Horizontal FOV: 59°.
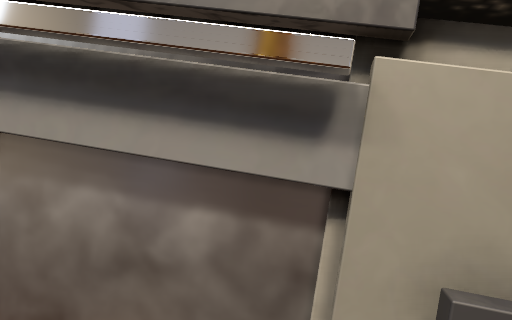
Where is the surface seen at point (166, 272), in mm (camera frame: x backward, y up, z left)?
(-395, -98, 78)

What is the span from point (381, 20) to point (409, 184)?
0.389 feet

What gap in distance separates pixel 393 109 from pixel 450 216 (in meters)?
0.085

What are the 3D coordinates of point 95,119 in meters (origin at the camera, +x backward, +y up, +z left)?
(-0.369, 0.033, 0.130)

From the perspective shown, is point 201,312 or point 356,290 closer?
point 356,290

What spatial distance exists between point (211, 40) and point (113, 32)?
2.81 inches

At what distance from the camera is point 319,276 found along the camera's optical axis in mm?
363

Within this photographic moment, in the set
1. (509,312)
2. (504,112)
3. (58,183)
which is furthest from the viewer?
(58,183)

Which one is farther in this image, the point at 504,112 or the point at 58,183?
the point at 58,183

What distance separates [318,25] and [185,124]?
12.7 cm

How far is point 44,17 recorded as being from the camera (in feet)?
1.073

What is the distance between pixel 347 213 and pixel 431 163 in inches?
2.85

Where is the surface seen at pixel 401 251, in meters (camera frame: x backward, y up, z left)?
(-0.323, -0.065, -0.103)

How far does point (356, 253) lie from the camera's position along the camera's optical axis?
1.077 ft

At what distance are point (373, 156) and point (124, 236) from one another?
22.6 cm

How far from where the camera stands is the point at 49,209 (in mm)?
415

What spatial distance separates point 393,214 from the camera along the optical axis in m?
0.324

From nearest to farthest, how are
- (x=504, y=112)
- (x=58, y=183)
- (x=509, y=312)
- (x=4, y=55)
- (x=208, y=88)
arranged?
(x=509, y=312)
(x=504, y=112)
(x=208, y=88)
(x=4, y=55)
(x=58, y=183)

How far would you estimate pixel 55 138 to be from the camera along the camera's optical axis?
0.375 meters

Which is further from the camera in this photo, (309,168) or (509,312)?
(309,168)

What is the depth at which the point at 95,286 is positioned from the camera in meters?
0.407

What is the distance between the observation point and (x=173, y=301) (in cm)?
39.4

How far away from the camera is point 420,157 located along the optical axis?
32.0 centimetres
